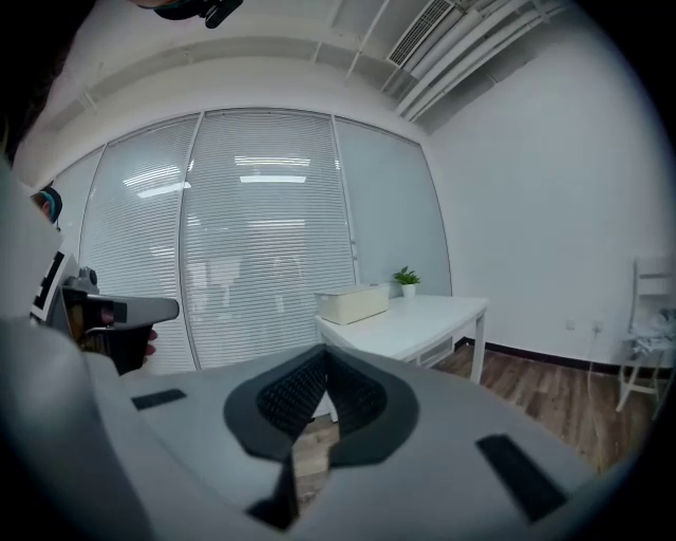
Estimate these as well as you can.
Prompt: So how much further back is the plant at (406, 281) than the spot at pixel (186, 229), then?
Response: about 33.0 cm

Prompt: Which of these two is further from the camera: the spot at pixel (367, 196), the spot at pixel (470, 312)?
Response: the spot at pixel (367, 196)

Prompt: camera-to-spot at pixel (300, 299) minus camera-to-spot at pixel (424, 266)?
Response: about -32.6 cm

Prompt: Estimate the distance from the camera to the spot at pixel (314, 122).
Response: about 102.5 cm

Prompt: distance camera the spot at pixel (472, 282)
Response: about 120.7 cm

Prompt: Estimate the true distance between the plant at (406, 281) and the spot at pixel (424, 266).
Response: about 34.2 cm

